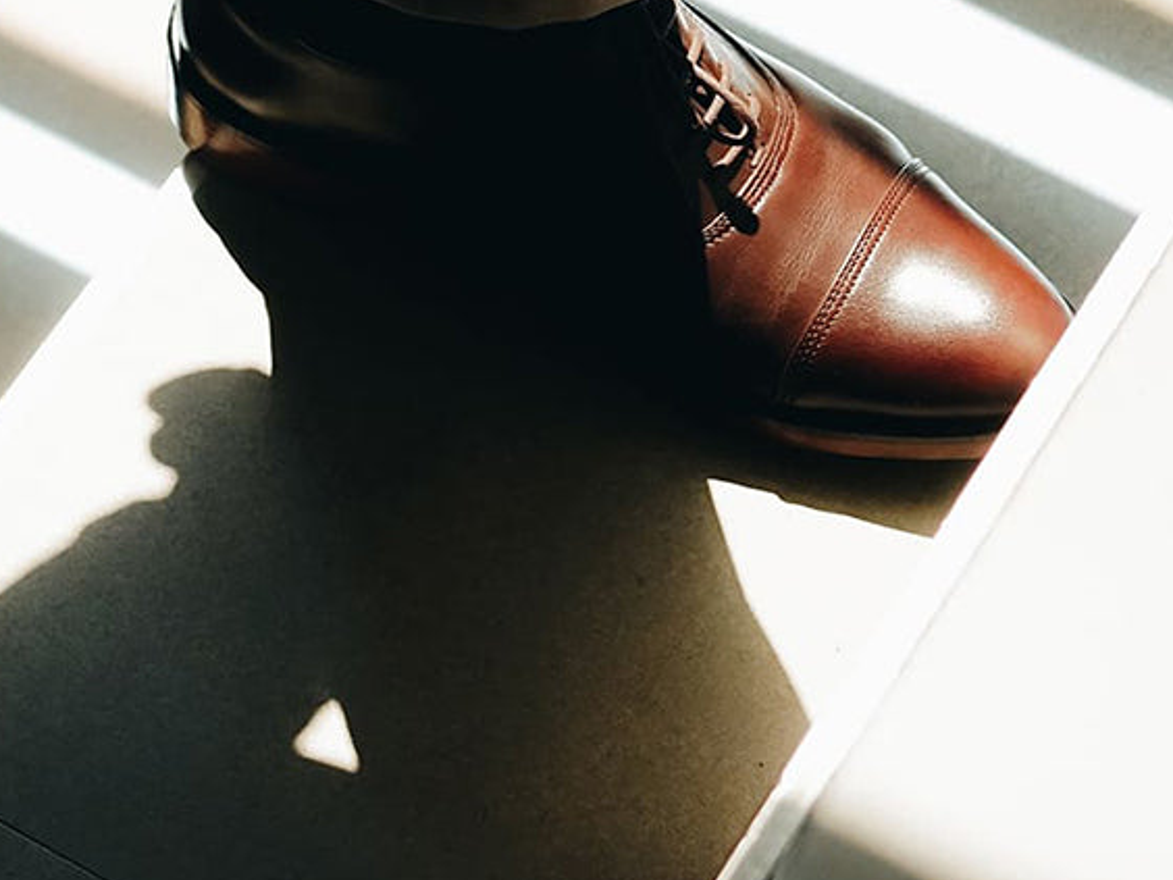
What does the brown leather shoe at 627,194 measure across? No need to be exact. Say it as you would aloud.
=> One hundred millimetres
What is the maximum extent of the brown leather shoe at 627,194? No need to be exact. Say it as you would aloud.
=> Two hundred seventy-six millimetres
